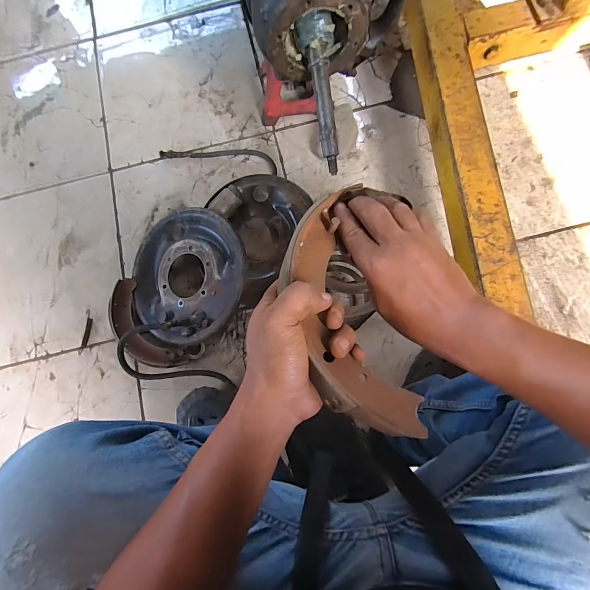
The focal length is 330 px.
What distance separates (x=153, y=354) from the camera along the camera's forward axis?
2.208ft

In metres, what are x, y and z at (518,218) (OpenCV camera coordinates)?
(0.489, -0.167, 0.721)

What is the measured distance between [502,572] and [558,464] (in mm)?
105

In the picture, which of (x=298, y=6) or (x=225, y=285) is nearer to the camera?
(x=298, y=6)

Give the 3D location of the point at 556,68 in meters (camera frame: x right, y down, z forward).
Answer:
(0.594, -0.514, 0.749)

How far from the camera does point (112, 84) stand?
0.833m

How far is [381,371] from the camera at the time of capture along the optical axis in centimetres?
67.1

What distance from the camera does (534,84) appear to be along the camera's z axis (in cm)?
77.2

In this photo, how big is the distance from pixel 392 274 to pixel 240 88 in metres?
0.764

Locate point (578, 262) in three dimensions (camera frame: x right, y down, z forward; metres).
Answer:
(0.589, -0.067, 0.685)

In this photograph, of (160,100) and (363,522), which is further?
(160,100)

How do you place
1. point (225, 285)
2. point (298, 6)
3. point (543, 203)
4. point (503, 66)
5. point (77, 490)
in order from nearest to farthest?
point (77, 490) → point (298, 6) → point (225, 285) → point (543, 203) → point (503, 66)

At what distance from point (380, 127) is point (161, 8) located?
66.6cm

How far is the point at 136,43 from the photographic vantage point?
0.854m

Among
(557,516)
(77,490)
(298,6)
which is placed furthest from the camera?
(298,6)

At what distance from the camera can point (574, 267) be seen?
68.5cm

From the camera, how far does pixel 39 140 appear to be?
81.5cm

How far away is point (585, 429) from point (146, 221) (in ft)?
2.626

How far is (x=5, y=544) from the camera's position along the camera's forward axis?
22.2 cm

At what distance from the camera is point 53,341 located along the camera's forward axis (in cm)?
71.9

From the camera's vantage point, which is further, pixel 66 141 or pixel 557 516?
pixel 66 141

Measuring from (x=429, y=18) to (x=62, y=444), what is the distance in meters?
0.855

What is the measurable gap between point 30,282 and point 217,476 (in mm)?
755
